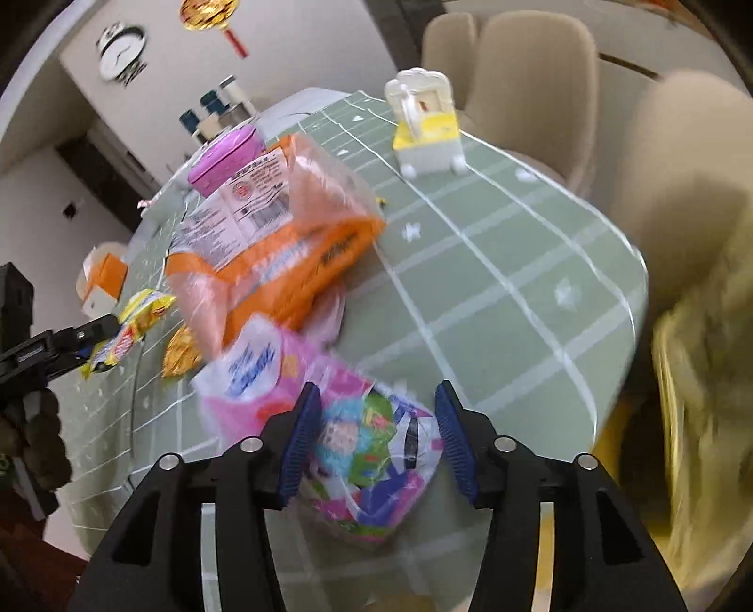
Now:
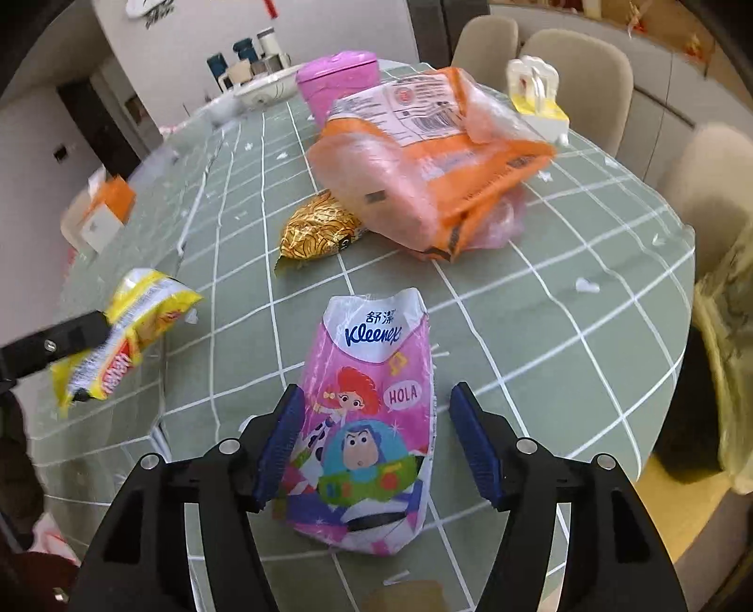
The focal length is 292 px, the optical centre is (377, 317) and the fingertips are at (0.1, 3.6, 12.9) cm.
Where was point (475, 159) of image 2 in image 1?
[298, 253]
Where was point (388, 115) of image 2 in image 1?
[227, 220]
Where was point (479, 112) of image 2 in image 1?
[298, 196]
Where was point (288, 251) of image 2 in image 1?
[168, 371]
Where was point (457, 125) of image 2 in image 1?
[290, 210]
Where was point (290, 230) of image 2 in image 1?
[171, 352]
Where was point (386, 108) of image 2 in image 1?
[226, 212]
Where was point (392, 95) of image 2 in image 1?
[230, 195]
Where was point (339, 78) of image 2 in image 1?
[217, 172]
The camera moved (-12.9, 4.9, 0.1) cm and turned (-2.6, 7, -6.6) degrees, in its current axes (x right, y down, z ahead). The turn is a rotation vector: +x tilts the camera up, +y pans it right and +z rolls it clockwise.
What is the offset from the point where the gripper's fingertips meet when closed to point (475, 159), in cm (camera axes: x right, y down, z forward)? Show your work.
Same point in image 1: (298, 253)
Lens distortion: too large to triangulate
Depth by eye ~ 16.3 cm
Right of the camera ~ 6.4 cm
Down from the camera ~ -10.3 cm
From the fingertips = (right, down, depth) - fingertips = (6.4, -10.3, 16.3) - (0.1, 3.6, 12.9) = (6.3, -13.9, 3.4) cm
Is that point where the fingertips would close? no
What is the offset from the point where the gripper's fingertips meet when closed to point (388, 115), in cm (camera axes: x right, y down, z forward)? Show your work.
Same point in image 1: (227, 220)
Lens distortion: too large to triangulate
Depth by eye ~ 16.3 cm
Right of the camera ~ 0.7 cm
Down from the camera ~ -13.6 cm
From the fingertips = (right, down, depth) - fingertips = (0.7, -13.6, 16.3) - (0.1, 3.6, 12.9) = (0.6, -17.2, 3.4) cm
Is that point where the fingertips would close? no
